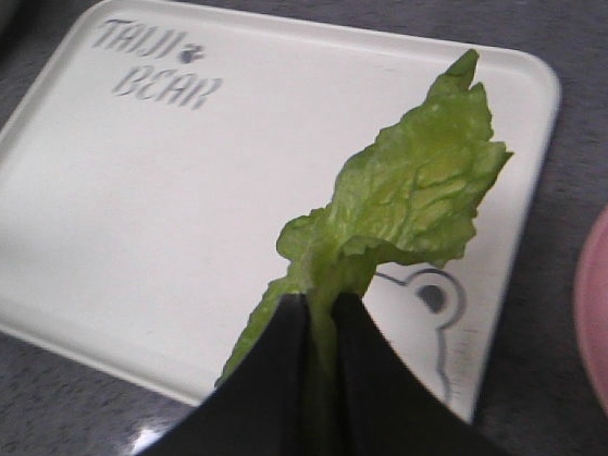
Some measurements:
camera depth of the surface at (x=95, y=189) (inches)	15
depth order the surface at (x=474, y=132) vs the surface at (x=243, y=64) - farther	surface at (x=243, y=64)
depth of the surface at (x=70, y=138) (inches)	16
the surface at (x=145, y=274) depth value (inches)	14
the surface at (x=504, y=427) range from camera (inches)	11
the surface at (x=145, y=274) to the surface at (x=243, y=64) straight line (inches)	7
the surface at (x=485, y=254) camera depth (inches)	12
